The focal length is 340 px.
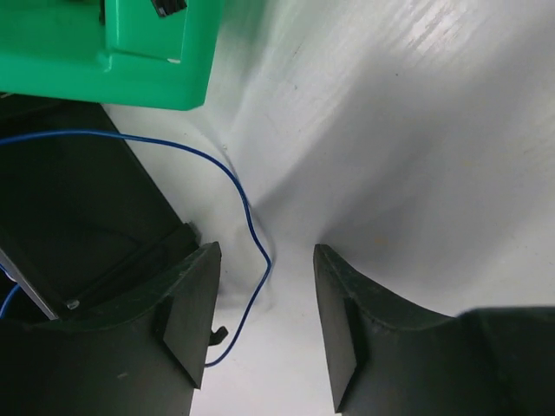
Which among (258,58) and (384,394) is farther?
(258,58)

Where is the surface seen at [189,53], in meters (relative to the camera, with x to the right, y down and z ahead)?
(-0.025, -0.043, 0.091)

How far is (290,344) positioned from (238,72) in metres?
0.147

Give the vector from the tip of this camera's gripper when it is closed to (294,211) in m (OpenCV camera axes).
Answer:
(0.012, -0.017, -0.004)

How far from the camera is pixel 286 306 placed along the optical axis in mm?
180

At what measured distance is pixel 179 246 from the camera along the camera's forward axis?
6.99 inches

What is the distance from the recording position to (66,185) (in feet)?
0.493

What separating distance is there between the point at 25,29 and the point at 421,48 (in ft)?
0.348

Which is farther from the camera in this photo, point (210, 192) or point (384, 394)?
point (210, 192)

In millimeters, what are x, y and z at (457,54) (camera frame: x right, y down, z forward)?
(47, -42, 89)

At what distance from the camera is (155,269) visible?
6.56 inches

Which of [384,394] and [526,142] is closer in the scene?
[384,394]

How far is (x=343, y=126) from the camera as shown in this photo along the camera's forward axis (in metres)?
0.115

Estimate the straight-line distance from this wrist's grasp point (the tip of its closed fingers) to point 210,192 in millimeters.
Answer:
42

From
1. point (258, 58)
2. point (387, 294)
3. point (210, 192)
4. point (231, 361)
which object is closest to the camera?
point (387, 294)

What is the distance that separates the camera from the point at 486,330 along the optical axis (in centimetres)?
3.2

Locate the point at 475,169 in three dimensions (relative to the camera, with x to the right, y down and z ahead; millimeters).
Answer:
(58, -13, 101)

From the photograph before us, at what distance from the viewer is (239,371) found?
9.63 inches

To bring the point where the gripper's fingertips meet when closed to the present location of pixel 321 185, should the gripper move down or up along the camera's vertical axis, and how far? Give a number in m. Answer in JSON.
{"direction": "up", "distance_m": 0.027}

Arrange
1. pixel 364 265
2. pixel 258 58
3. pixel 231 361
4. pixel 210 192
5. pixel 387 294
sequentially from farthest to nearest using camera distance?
pixel 231 361 → pixel 210 192 → pixel 364 265 → pixel 258 58 → pixel 387 294

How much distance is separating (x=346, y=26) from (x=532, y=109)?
5.5 centimetres

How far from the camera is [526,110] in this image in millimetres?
87

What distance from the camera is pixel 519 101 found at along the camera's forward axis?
3.44 inches

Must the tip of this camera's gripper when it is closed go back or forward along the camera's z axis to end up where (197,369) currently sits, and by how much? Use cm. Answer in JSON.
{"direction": "back", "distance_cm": 4.1}

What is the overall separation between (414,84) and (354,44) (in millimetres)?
22

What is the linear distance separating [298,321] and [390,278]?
0.064 meters
